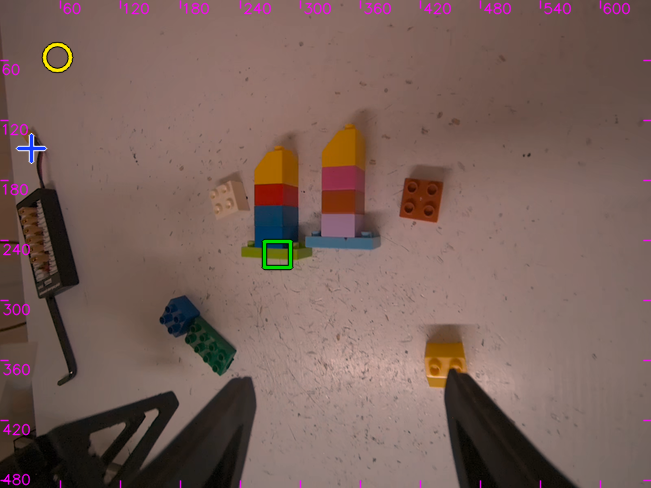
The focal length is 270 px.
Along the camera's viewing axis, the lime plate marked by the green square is 0.26 m out.
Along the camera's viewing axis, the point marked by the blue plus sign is 0.46 m out.
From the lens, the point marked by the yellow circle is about 0.43 m away.
